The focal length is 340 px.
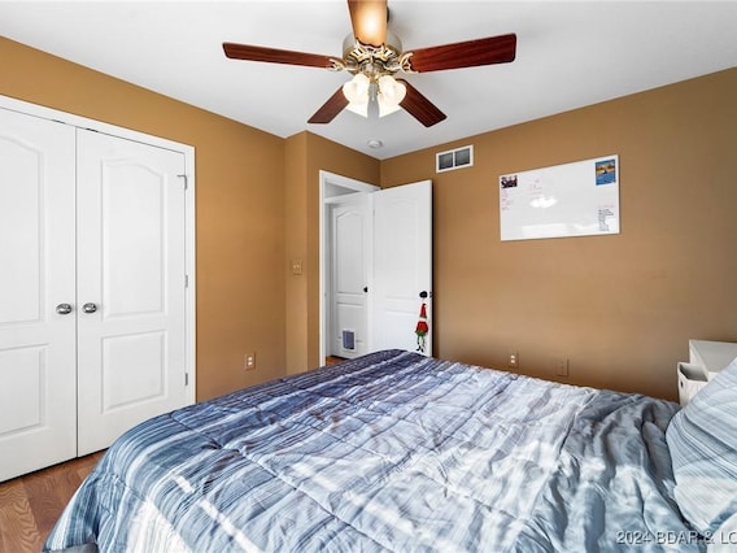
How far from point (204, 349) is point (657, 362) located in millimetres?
3372

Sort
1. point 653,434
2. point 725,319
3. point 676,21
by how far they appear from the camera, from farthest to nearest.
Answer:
point 725,319, point 676,21, point 653,434

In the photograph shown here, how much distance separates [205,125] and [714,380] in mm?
3333

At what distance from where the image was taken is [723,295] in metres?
2.10

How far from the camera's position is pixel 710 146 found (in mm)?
2120

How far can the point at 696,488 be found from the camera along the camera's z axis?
0.73 m

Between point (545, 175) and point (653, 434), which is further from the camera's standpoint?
point (545, 175)

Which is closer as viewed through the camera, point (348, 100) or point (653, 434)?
point (653, 434)

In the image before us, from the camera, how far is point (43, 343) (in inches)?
84.3

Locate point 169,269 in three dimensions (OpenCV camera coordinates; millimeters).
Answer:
(-1464, -54, 2629)

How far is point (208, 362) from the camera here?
9.26 feet

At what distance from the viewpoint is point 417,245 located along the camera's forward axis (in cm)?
334

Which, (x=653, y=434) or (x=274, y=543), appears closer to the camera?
(x=274, y=543)

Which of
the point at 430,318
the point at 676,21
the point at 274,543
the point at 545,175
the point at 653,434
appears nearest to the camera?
the point at 274,543

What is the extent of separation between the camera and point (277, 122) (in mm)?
2999

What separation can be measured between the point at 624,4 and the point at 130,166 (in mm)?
3030

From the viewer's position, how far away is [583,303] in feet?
8.55

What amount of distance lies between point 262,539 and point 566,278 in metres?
2.72

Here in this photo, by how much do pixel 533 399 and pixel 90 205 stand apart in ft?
9.20

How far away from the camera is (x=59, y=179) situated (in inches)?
86.0

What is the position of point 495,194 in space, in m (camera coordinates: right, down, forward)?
(1.15, -0.74, 3.04)

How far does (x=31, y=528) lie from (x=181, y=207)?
6.47ft

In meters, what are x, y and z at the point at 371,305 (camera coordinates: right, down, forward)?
(0.05, 0.32, 3.74)
